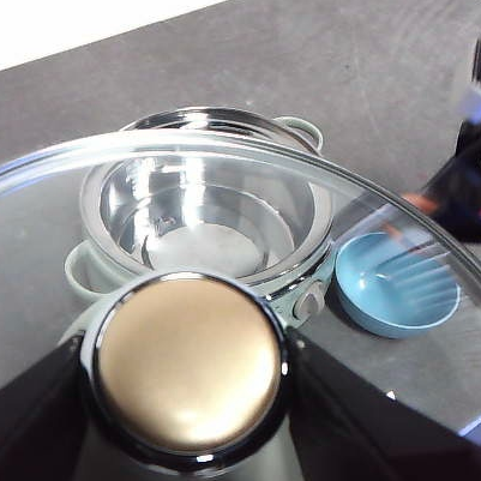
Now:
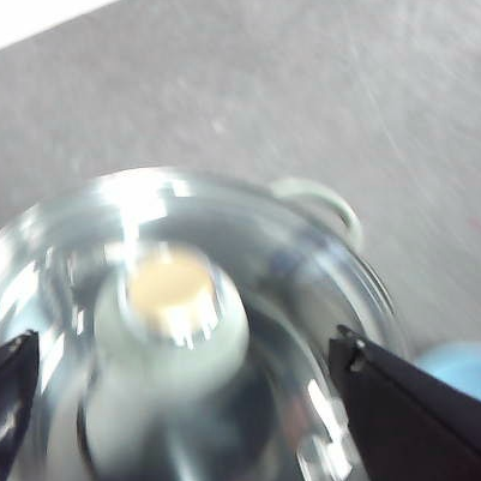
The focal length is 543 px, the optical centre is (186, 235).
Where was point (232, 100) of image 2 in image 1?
[261, 86]
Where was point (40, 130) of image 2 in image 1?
[125, 94]
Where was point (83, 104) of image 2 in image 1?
[156, 81]
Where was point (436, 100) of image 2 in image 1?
[409, 97]
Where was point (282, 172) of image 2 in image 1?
hidden
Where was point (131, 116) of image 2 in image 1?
[189, 91]
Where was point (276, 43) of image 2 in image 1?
[299, 51]
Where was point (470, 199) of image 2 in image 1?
[420, 160]
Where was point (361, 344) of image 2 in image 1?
on the gripper
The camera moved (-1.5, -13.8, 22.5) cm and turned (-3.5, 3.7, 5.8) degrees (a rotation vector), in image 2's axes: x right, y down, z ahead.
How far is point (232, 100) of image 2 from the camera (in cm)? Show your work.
Match in image 1: (261, 86)
Lens distortion: small
Without the rotation = (261, 86) rotated by (3.5, -3.7, -5.8) degrees = (209, 46)
Parallax in y = 46 - 100 = -54 px
Pixels from centre = 46 - 235 = -189 px
Depth = (focal length · move down - pixels from centre · move ahead) / parallax = (543 · (-13.8) - (-189) · 22.5) / (-54) = (-7493.4 - (-4252.5)) / (-54) = -3240.9 / (-54) = 60.0 cm
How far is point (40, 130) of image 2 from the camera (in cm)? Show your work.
Match in image 1: (125, 94)
Lens distortion: small
Without the rotation = (125, 94) rotated by (3.5, -3.7, -5.8) degrees = (72, 65)
Parallax in y = 65 - 130 = -65 px
Pixels from centre = 65 - 235 = -170 px
Depth = (focal length · move down - pixels from centre · move ahead) / parallax = (543 · (-13.8) - (-170) · 22.5) / (-65) = (-7493.4 - (-3825)) / (-65) = -3668.4 / (-65) = 56.4 cm
